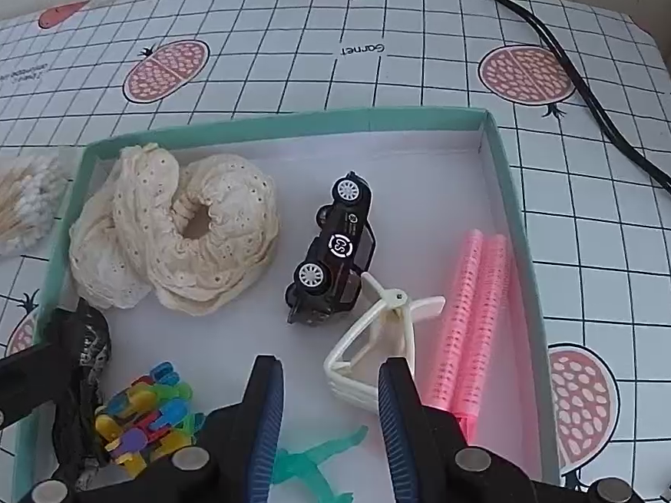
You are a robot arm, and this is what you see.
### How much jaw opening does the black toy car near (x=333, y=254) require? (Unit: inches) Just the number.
1.0

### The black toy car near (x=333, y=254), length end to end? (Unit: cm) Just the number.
6.7

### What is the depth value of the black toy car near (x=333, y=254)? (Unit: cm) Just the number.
19.4

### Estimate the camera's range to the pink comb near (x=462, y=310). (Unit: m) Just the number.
0.184

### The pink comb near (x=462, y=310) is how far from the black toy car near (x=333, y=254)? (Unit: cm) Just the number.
5.7

